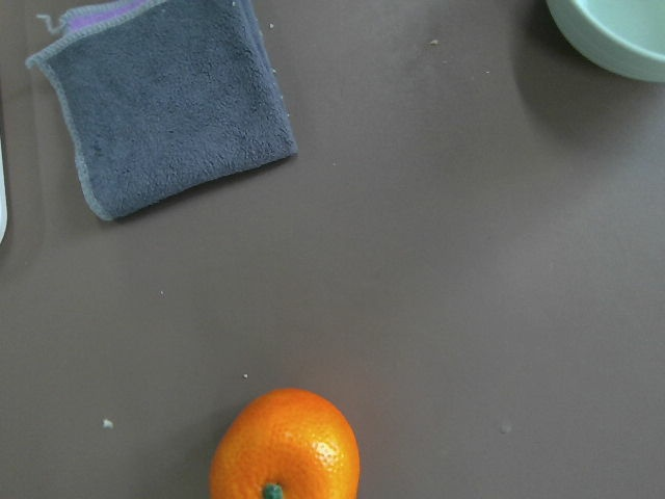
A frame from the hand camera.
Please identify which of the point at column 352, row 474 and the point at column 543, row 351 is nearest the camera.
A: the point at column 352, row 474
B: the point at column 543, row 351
A
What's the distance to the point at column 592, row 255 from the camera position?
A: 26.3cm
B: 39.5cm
A
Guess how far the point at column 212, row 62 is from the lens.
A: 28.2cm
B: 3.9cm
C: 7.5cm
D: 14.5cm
A
